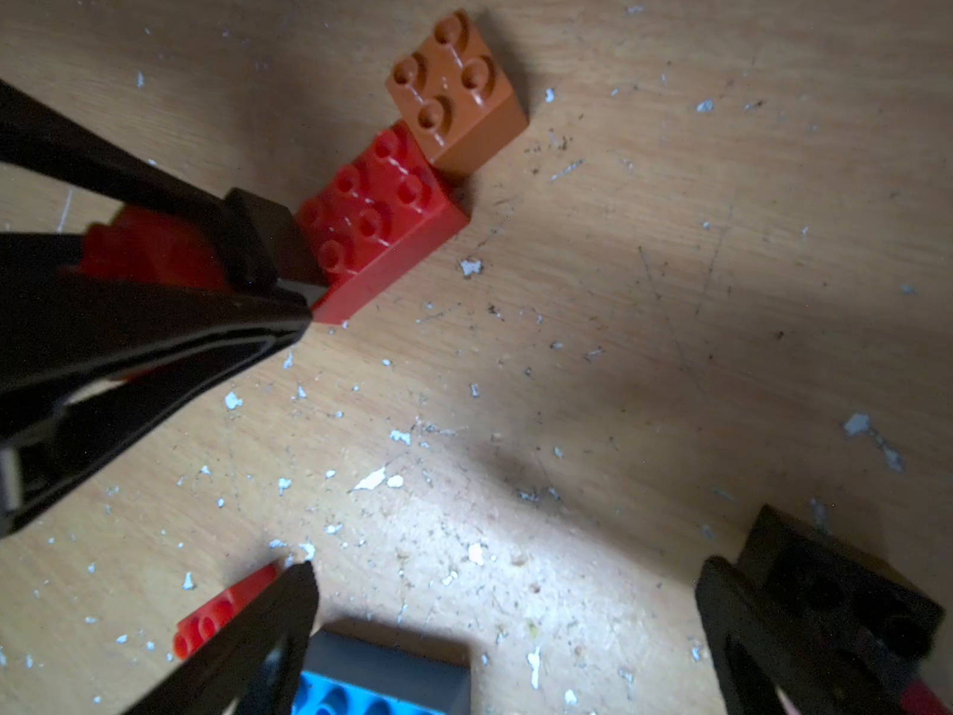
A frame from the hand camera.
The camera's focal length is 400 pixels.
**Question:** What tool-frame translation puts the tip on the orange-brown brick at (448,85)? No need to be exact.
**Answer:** left 2cm, then up 10cm, then forward 8cm

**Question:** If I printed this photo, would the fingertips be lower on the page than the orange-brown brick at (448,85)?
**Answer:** yes

